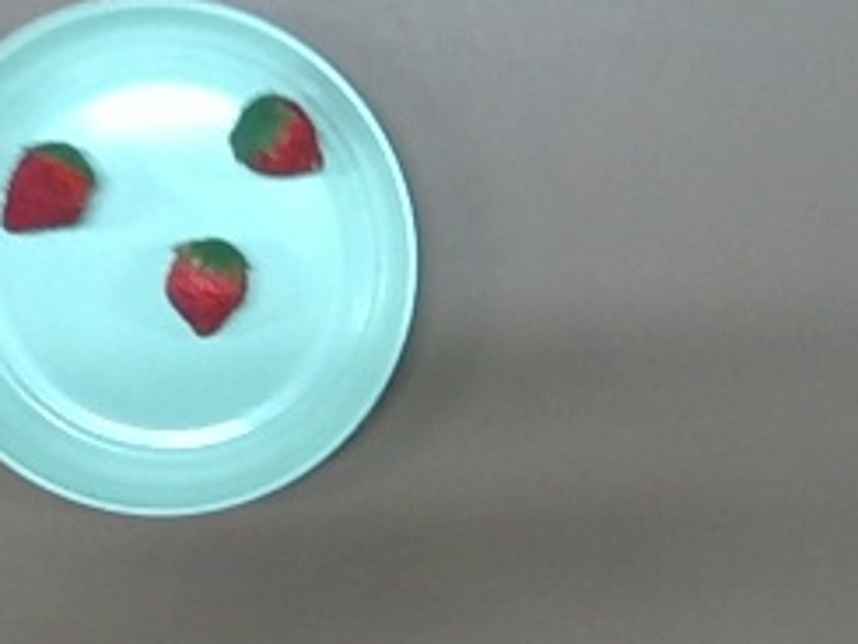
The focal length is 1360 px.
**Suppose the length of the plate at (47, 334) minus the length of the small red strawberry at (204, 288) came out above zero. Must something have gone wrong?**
no

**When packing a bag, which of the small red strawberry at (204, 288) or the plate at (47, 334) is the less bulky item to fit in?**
the small red strawberry

